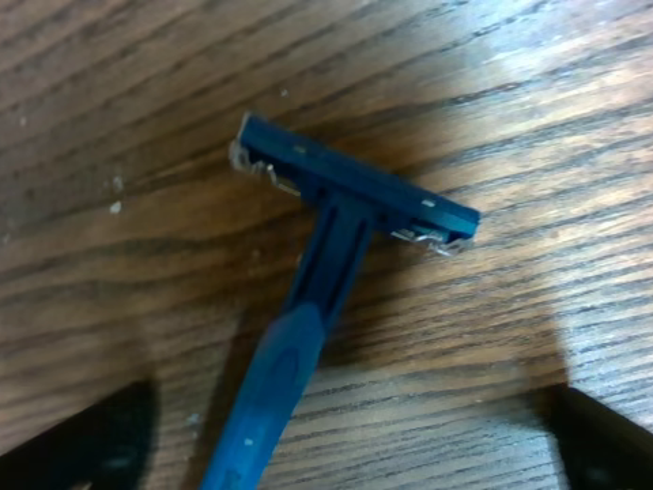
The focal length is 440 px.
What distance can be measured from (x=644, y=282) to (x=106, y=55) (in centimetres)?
11.1

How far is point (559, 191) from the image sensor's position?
0.080 m

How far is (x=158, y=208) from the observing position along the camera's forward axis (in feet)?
0.290

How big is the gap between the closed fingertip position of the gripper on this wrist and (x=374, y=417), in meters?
0.009

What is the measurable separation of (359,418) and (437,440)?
0.062ft

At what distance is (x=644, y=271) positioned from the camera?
0.083 m

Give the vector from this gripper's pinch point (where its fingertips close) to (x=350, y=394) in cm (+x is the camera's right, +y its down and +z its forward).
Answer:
(0.0, -0.1, 0.3)

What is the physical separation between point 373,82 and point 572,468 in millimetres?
83

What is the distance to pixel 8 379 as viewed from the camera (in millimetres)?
105

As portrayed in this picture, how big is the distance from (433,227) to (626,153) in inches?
1.55

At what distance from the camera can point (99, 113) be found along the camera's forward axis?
0.276 ft

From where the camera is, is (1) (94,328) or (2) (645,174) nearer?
(2) (645,174)

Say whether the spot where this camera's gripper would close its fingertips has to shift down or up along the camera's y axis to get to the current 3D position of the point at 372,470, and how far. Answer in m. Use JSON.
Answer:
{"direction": "down", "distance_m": 0.020}

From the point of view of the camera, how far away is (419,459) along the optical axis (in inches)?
4.03

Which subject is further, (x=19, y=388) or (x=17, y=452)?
(x=19, y=388)

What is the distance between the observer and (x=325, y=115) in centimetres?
8.0

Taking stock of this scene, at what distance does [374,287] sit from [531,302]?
32mm

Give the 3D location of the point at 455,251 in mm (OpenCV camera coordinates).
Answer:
(25, 1, 86)

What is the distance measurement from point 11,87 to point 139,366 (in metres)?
0.060

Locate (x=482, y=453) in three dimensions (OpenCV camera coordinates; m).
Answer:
(0.036, 0.049, 0.100)

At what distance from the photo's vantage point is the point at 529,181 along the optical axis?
3.16 inches

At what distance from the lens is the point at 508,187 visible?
81 millimetres

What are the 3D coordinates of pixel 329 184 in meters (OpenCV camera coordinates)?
(0.001, -0.010, 0.072)

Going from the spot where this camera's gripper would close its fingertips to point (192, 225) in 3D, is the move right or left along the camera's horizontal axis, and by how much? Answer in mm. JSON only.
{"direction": "left", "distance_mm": 32}

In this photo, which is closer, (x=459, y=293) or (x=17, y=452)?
(x=17, y=452)
